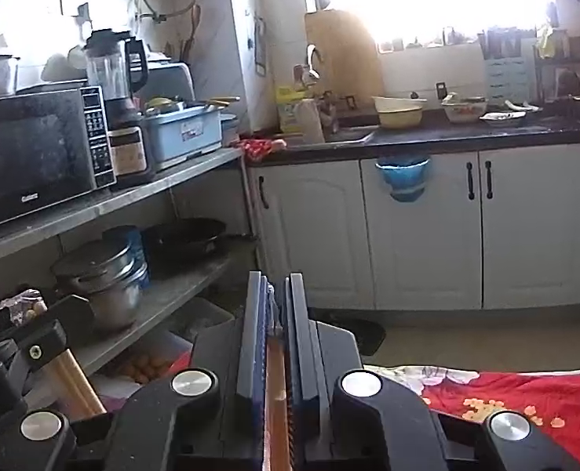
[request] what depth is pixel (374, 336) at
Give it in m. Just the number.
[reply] 1.796
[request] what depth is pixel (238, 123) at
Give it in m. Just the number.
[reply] 1.963
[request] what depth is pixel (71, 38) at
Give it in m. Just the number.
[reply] 1.433
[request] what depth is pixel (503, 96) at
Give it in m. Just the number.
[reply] 1.833
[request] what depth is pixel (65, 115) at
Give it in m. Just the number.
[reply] 1.022
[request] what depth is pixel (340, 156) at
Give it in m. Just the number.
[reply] 1.657
